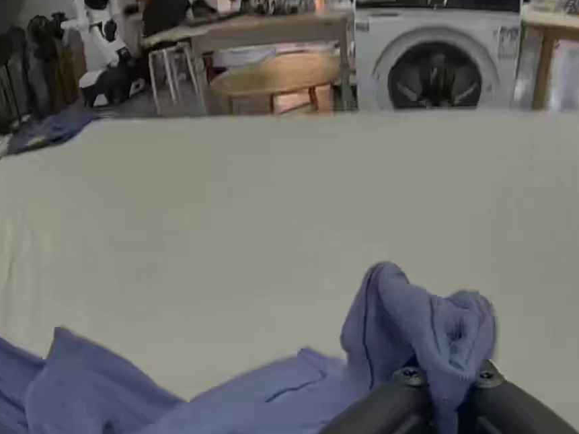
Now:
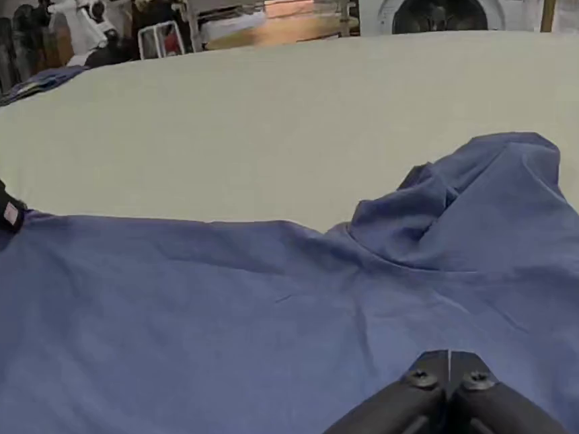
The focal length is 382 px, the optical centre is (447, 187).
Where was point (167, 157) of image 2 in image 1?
[163, 272]
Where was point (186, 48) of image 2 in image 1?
[194, 78]
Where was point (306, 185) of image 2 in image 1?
[275, 326]
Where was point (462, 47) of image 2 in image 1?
[440, 137]
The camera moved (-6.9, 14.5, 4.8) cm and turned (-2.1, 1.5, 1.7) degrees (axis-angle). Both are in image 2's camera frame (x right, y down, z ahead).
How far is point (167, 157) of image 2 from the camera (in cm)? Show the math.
Match in image 1: (163, 272)
Lens distortion: too large to triangulate
Estimated depth ≈ 36.1 cm
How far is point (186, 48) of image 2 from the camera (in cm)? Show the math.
Match in image 1: (194, 78)
Lens distortion: too large to triangulate
Estimated depth ≈ 287.1 cm
